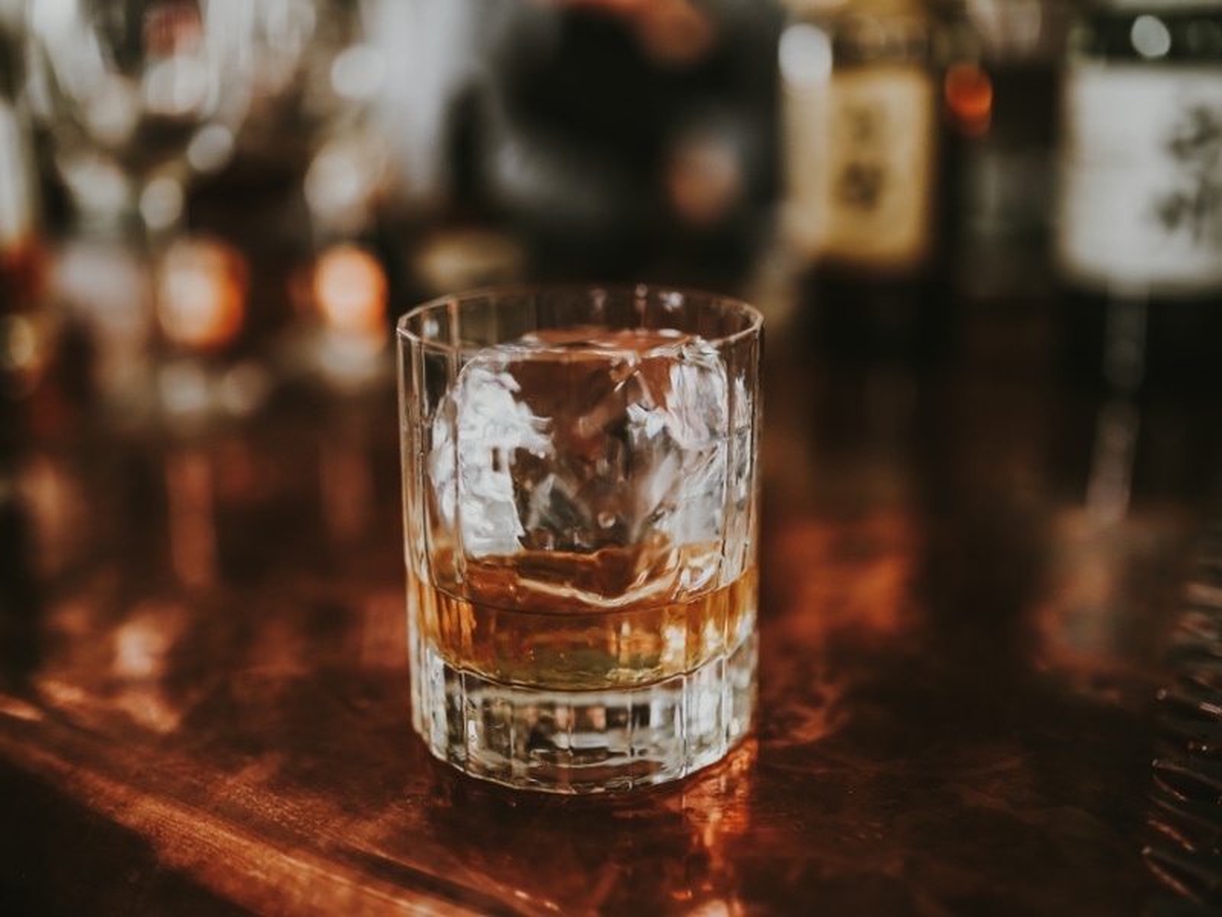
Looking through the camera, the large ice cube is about 0.433 m away.
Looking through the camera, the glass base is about 0.435 m away.
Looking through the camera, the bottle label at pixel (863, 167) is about 0.805 m away.
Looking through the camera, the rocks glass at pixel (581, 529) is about 0.438 m away.
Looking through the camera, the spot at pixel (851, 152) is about 0.806 m away.
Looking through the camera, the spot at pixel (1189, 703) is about 0.484 m away.
